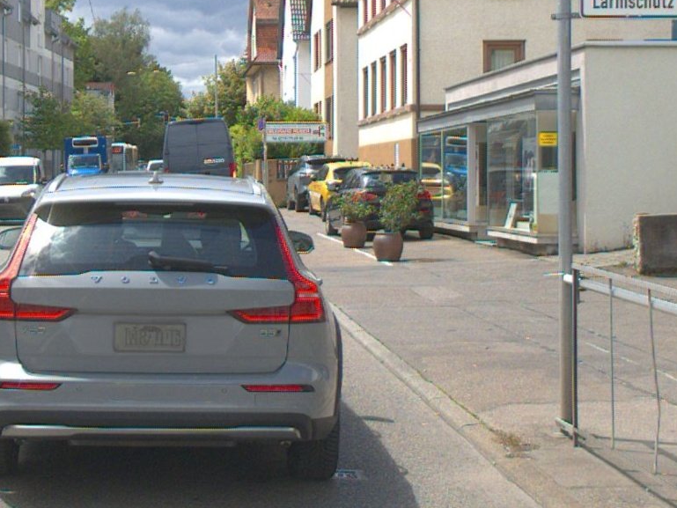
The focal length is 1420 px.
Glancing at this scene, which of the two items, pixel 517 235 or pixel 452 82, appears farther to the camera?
pixel 452 82

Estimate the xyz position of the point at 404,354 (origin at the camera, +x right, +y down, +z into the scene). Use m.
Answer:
(0.54, 0.79, 11.94)

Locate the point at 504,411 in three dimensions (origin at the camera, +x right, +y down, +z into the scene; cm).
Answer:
(103, 94, 914)

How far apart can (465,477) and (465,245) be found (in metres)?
19.1

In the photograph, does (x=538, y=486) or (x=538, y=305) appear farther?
(x=538, y=305)

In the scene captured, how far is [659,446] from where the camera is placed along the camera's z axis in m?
7.18

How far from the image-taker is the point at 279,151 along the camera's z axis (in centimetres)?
5466

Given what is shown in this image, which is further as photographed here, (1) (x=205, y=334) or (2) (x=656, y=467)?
(2) (x=656, y=467)

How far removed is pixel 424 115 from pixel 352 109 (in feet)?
52.2

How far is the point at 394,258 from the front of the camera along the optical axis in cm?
2303

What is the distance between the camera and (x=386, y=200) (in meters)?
23.4

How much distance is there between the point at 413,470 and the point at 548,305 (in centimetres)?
839

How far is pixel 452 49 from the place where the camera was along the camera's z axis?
37499 millimetres

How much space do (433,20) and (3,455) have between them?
31.7m

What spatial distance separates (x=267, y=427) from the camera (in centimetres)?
622

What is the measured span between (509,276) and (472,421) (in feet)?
35.3

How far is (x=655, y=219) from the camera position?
772 inches

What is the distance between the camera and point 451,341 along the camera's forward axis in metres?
12.7

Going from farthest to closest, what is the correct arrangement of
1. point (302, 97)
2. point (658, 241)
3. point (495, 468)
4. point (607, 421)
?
1. point (302, 97)
2. point (658, 241)
3. point (607, 421)
4. point (495, 468)

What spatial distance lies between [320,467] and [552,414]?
7.81ft

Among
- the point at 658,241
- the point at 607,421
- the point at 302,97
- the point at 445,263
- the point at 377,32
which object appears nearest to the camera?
the point at 607,421

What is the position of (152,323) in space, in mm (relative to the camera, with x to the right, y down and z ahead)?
(-831, 297, 6347)

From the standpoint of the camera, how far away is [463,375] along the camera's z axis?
1066cm
